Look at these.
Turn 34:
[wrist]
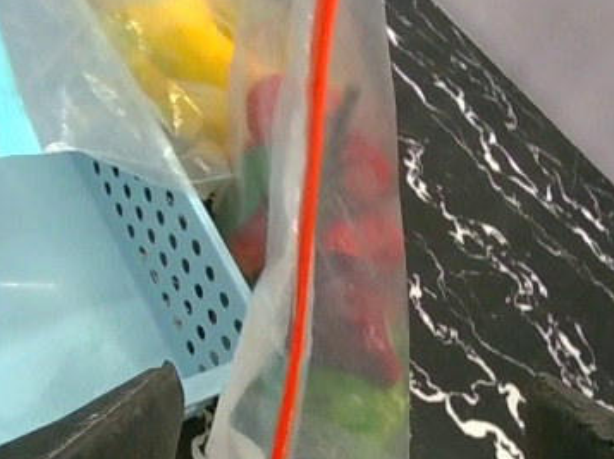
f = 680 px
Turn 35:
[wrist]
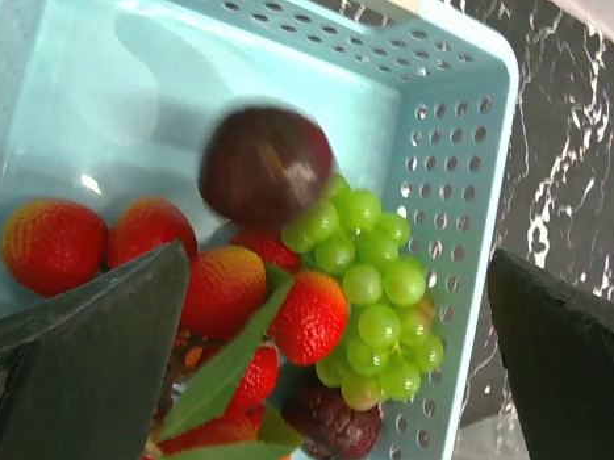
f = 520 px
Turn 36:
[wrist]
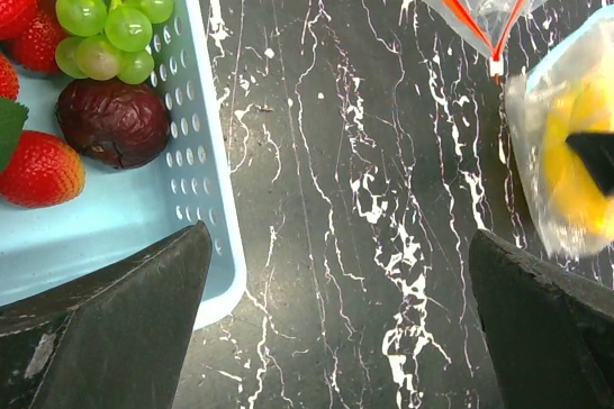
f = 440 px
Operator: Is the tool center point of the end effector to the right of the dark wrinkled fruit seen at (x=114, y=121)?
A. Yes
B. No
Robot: A. Yes
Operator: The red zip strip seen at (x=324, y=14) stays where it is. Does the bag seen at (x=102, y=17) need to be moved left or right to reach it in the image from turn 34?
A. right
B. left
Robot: A. right
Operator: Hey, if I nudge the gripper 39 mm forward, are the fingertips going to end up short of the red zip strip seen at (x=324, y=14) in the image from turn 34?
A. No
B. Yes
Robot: B. Yes
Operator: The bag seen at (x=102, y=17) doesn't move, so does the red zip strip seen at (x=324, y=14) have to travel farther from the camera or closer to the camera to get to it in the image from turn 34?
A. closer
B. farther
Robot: B. farther
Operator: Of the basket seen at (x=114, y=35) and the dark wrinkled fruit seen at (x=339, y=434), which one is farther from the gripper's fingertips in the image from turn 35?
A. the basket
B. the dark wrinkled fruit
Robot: A. the basket
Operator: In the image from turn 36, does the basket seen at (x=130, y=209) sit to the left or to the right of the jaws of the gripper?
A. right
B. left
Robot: B. left
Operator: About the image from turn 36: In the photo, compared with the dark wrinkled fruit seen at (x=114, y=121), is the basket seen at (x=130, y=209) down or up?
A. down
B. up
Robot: A. down
